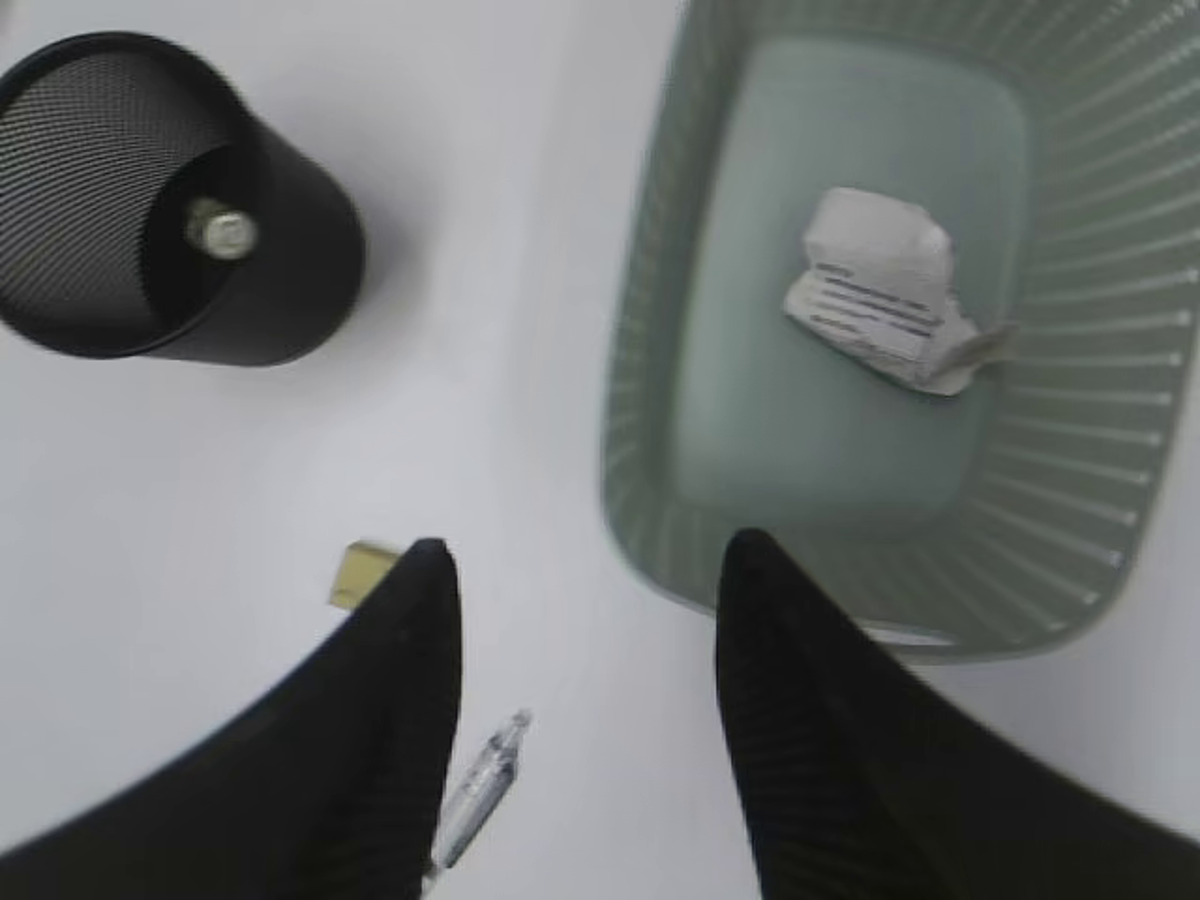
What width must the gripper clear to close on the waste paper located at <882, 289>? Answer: 5.0 cm
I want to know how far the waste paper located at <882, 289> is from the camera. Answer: I'd say 30.3 cm.
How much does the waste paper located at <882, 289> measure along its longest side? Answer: That's around 7.4 cm.
